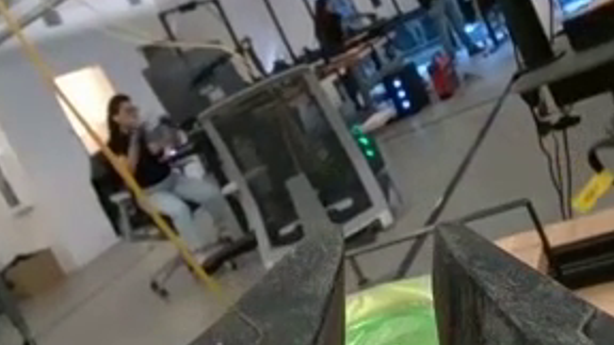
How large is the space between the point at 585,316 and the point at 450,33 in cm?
549.5

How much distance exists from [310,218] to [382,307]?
2166 millimetres

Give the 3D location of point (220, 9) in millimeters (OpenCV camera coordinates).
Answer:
(-686, -1309, 5508)

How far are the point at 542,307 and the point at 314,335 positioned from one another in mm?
25

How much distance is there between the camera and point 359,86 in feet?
17.783

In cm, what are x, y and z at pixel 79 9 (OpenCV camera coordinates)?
(-183.3, -132.3, 558.8)

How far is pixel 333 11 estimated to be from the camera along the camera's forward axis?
5.488m

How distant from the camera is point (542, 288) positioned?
80 millimetres

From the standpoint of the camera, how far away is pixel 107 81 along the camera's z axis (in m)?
5.594

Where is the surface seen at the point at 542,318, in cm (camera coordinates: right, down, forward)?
(2.5, 1.5, 7.2)

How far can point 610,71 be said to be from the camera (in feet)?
3.212

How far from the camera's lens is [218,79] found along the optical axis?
4563mm

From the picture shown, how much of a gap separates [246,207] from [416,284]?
7.319 ft

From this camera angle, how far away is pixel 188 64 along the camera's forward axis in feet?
14.985

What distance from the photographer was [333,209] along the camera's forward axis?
2.628 metres

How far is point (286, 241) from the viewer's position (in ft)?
8.686

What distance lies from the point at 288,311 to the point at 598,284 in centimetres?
68.6
